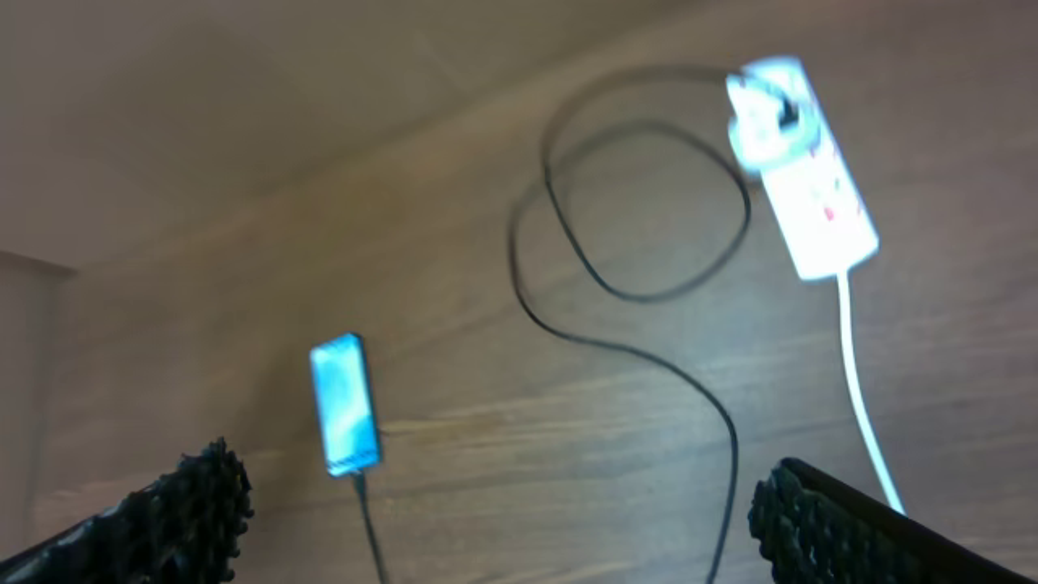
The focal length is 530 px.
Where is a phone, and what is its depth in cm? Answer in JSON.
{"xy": [336, 362], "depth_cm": 65.4}
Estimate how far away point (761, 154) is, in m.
0.454
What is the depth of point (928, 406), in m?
0.408
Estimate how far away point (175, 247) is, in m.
0.862
